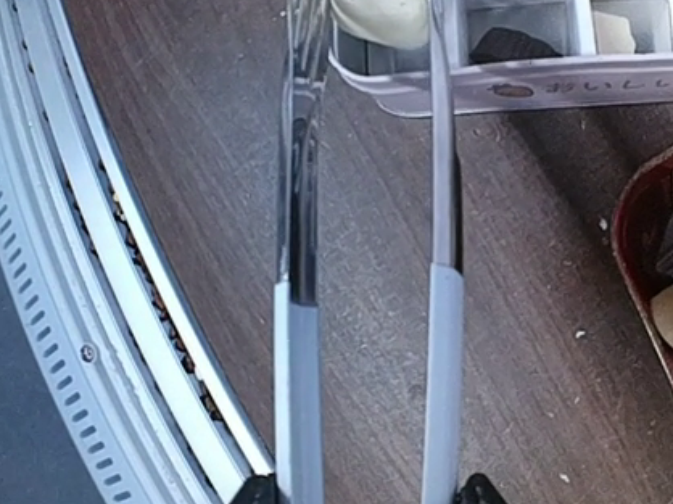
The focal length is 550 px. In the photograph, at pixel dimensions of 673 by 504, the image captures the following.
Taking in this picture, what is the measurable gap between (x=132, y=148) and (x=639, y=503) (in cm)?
30.5

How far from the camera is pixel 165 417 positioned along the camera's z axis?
0.920 ft

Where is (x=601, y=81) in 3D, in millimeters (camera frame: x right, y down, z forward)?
(91, -58, 167)

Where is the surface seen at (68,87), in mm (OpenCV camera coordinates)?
(-168, -99, 301)

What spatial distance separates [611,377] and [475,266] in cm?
7.4

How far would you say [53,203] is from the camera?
0.997 ft

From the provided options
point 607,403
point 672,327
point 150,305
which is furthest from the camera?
point 150,305

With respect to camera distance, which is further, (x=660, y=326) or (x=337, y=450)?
(x=337, y=450)

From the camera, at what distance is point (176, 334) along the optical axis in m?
0.276

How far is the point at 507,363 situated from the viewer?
8.48 inches

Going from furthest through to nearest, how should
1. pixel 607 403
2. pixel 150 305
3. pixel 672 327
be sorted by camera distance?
1. pixel 150 305
2. pixel 607 403
3. pixel 672 327

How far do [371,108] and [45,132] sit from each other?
216mm

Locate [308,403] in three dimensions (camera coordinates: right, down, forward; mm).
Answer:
(-5, 25, 90)

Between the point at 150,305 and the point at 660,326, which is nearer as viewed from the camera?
the point at 660,326

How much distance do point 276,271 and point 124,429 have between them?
13.7cm

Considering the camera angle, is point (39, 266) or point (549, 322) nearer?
point (549, 322)

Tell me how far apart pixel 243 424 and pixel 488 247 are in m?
0.146

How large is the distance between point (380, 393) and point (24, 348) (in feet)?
0.779

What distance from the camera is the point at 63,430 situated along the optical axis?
0.306 m

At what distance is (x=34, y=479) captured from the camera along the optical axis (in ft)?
1.056

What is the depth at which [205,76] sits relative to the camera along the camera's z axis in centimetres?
26.3

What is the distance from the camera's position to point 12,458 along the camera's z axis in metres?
0.331

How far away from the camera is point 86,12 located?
0.969 ft
